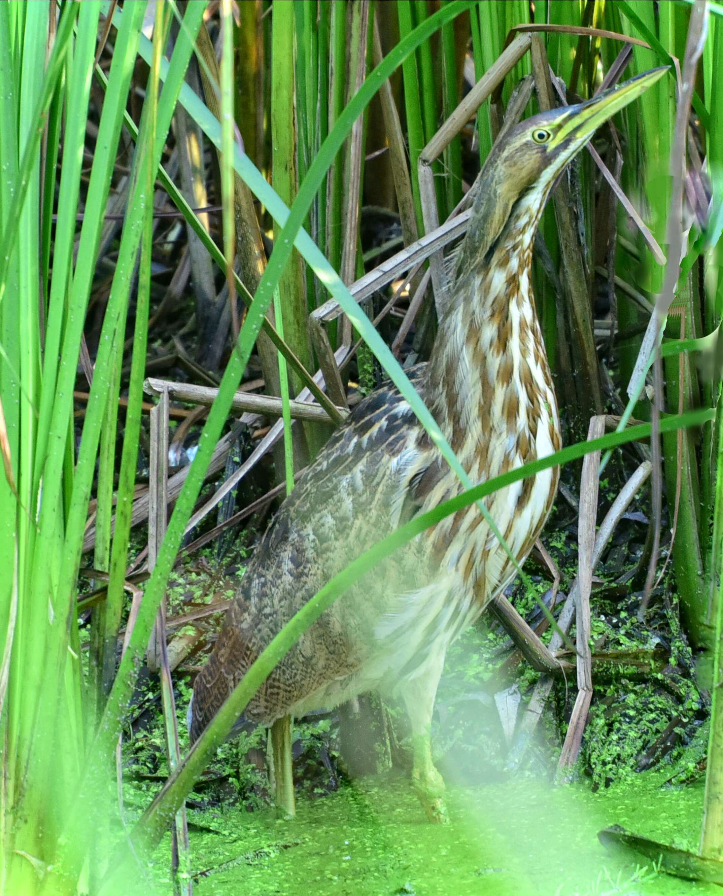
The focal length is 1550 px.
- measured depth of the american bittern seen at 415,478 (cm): 100
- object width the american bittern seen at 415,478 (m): 0.15
